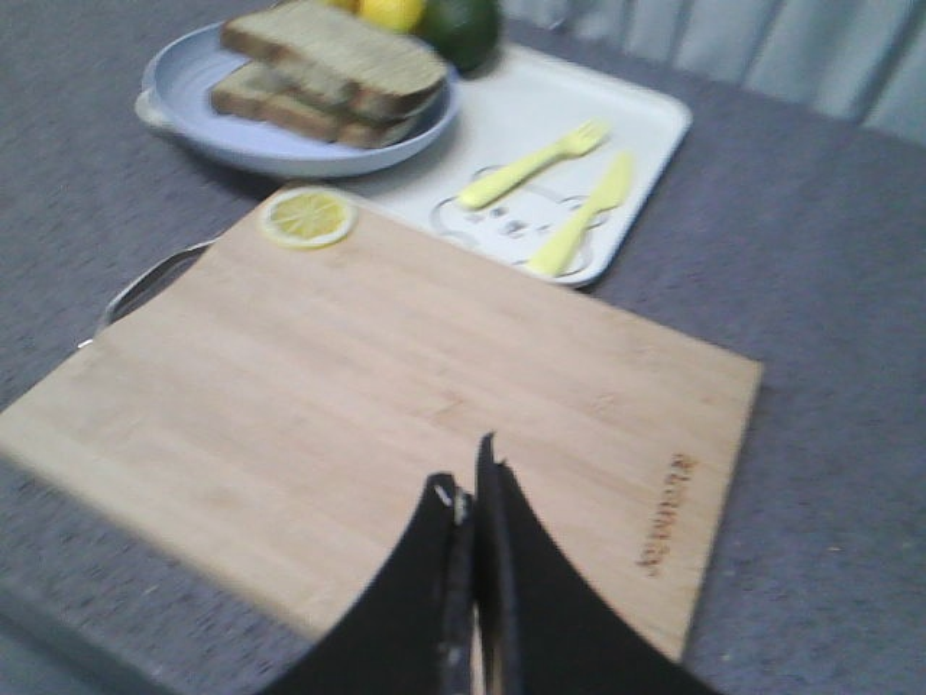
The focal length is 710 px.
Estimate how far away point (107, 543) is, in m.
0.322
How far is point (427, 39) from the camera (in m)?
0.625
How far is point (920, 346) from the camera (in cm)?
46.1
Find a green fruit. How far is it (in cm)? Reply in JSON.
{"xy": [460, 29], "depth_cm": 60.2}
